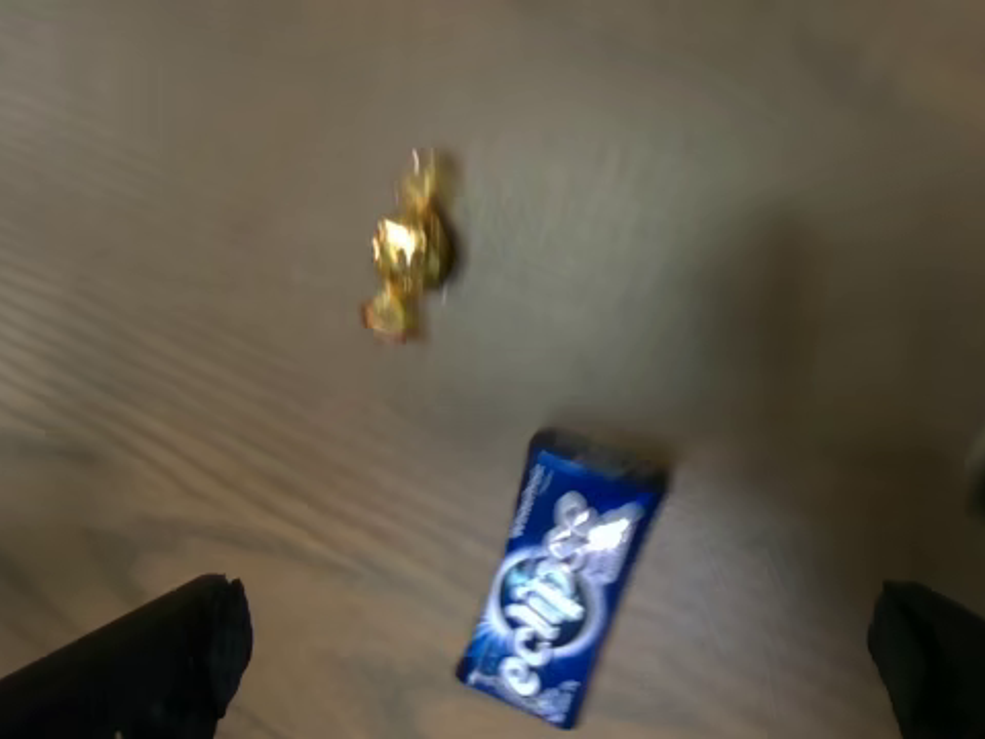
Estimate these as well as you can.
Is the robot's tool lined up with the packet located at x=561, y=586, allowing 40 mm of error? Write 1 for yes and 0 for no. 0
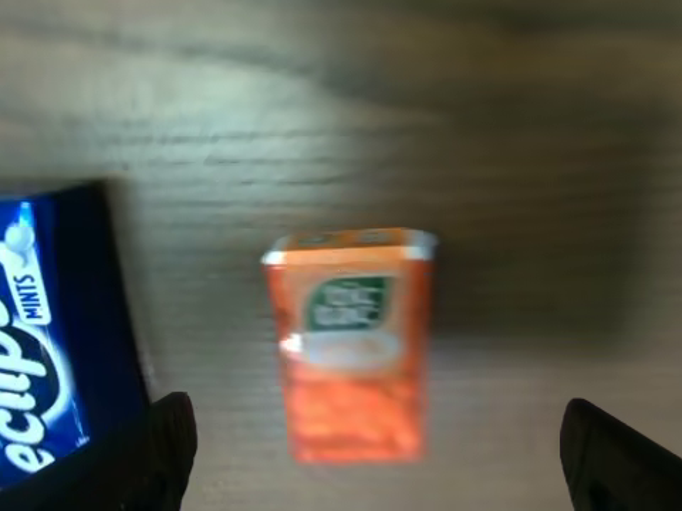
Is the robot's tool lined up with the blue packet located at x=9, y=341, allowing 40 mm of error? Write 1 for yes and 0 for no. 0
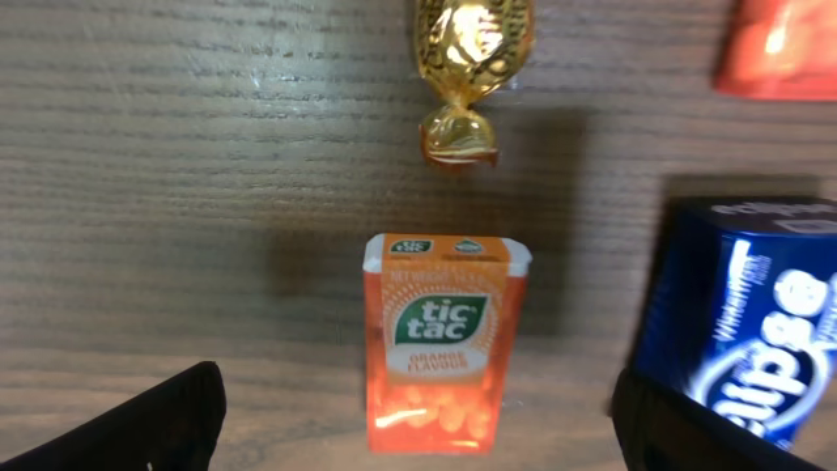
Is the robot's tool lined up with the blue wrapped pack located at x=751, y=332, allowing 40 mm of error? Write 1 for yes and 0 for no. 0
